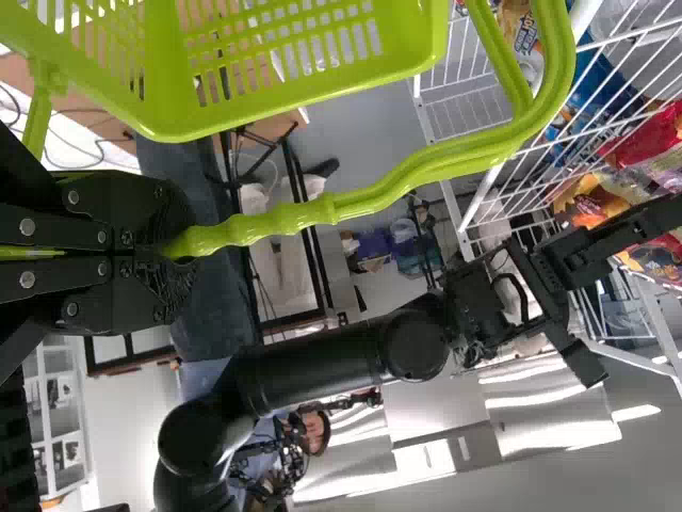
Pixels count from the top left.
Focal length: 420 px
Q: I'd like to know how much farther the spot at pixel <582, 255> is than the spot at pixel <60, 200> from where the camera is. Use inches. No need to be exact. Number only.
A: 11
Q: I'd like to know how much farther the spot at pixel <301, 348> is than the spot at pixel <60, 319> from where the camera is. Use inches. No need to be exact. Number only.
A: 14
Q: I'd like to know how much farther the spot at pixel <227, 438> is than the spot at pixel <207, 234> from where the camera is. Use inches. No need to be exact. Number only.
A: 11
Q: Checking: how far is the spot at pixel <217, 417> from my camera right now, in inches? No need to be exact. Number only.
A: 18
